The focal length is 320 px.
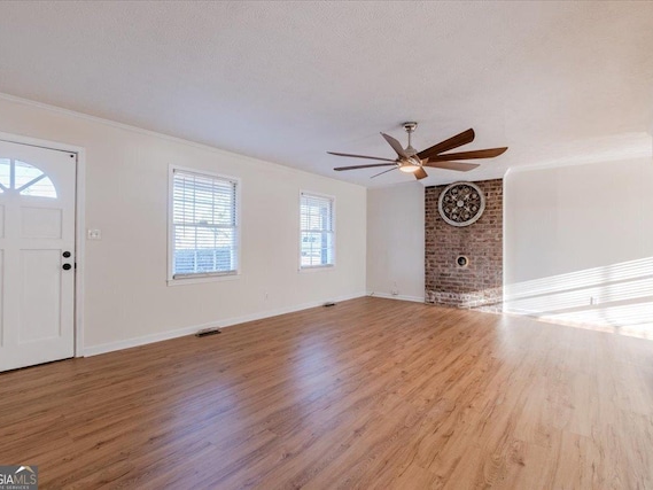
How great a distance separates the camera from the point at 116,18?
185 centimetres

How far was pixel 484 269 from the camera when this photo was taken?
18.2 feet

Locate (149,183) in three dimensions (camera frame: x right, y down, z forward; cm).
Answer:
(-210, -74, 380)

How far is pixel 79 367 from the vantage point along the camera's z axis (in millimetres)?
3027

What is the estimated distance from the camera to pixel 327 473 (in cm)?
163

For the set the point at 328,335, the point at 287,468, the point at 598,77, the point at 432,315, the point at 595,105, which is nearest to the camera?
the point at 287,468

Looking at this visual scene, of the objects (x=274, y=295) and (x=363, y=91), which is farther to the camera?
(x=274, y=295)

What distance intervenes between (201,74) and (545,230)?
5.28m

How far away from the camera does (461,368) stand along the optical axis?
2.98m

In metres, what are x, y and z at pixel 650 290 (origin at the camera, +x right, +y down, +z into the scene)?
(4.42, 0.63, 4.23)

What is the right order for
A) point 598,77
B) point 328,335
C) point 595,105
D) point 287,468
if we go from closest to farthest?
point 287,468 < point 598,77 < point 595,105 < point 328,335

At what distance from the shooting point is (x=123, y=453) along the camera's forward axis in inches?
70.4

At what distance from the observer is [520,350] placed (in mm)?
3478

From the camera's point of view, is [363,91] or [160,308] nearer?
[363,91]

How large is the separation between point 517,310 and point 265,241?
4.38 meters

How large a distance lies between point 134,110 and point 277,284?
10.2 feet

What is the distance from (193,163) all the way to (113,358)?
2455mm

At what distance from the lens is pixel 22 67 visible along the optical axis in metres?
2.39

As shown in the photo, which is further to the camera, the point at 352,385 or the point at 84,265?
the point at 84,265

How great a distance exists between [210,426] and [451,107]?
10.6 ft

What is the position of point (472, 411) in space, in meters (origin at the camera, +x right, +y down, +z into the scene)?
(1.04, 1.19, 2.23)

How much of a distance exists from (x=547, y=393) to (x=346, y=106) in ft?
9.74

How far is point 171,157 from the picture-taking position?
157 inches
